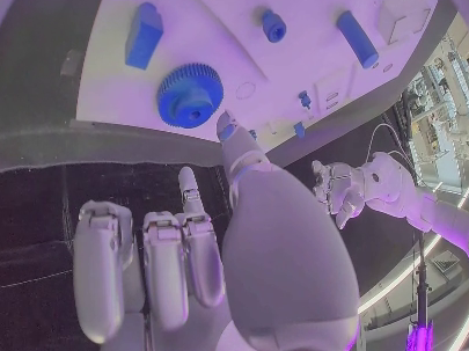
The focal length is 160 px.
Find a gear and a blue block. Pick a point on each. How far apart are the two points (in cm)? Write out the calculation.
Gear: pixel (189, 94), depth ≈ 10.9 cm
Blue block: pixel (143, 34), depth ≈ 4.9 cm
Gap across the image ≈ 0.9 cm
Depth gap = 10.9 - 4.9 = 6.0 cm
Straight-line distance = √(gap across the image² + depth gap²) = √(0.9² + 6.0²) = 6.1 cm
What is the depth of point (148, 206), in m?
0.658
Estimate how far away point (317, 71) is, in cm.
15.1
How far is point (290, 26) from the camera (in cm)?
8.1
